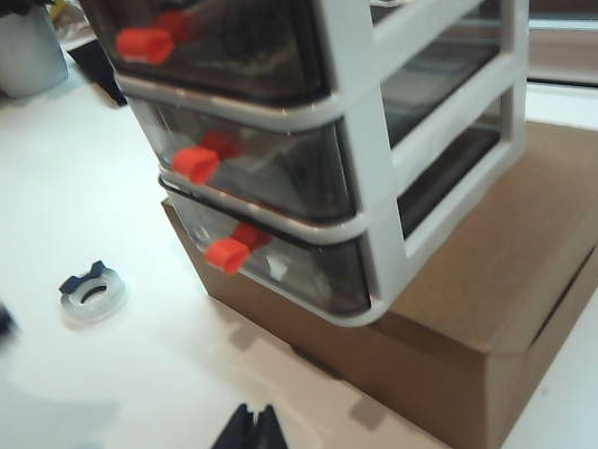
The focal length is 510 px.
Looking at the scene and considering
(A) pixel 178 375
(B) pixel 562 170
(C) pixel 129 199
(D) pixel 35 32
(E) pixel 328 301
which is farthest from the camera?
(D) pixel 35 32

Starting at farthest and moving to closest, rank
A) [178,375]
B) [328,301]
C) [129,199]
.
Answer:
[129,199]
[178,375]
[328,301]

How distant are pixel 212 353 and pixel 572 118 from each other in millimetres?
373

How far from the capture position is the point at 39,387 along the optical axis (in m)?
0.368

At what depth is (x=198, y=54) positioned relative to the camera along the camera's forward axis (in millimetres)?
192

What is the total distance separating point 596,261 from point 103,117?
0.670m

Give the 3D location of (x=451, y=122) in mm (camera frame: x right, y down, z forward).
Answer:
(66, -44, 220)

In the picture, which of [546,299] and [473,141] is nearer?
[546,299]

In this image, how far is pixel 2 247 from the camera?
53.2 cm

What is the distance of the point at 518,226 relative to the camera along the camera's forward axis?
0.245 meters

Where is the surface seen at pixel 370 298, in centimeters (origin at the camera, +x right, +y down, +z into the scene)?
(3.1, 3.2, 22.1)

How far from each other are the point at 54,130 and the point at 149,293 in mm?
457

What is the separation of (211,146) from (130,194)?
365 millimetres

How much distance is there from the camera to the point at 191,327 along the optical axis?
37.5cm

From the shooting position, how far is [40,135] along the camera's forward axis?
29.66 inches

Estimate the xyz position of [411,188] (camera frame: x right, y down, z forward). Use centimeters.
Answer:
(5.4, -1.7, 24.3)

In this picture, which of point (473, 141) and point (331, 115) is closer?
point (331, 115)

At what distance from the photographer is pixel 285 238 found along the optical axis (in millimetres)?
216

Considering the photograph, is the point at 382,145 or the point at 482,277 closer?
the point at 382,145

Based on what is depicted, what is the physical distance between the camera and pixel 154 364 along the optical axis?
357 millimetres

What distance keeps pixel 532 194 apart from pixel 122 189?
441 mm

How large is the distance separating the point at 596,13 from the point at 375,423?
53.8 cm

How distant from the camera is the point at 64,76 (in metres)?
0.944
